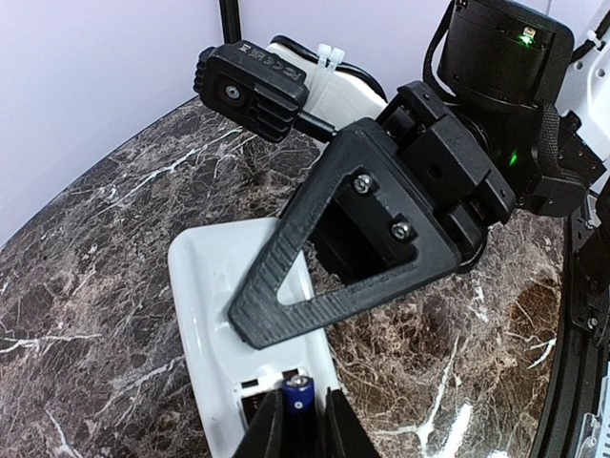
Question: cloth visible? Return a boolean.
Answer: False

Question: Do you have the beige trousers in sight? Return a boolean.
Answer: False

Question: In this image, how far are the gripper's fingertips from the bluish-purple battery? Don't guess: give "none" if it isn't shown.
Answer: 0.012 m.

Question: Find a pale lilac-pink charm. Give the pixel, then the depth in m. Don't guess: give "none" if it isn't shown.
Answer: none

